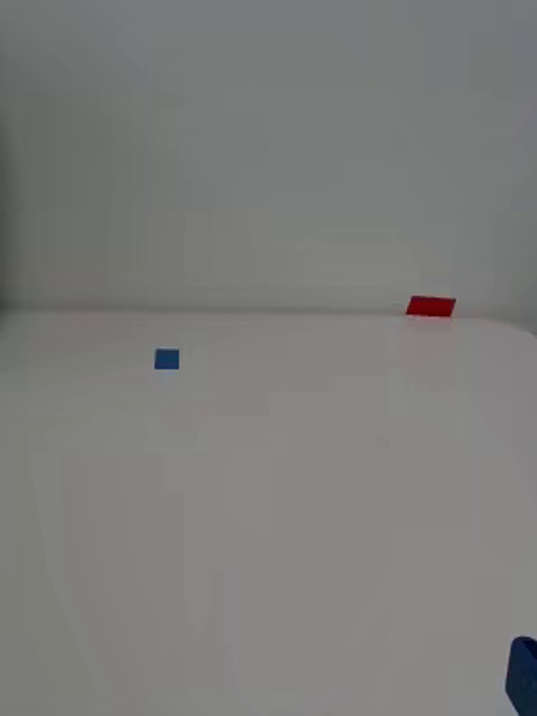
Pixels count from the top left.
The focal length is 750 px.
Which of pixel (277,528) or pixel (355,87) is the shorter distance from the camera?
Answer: pixel (277,528)
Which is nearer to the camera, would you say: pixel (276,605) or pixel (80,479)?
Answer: pixel (276,605)
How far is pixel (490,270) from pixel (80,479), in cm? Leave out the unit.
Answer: 45
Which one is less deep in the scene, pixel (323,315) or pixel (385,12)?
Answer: pixel (385,12)
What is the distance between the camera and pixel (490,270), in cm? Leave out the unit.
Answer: 71
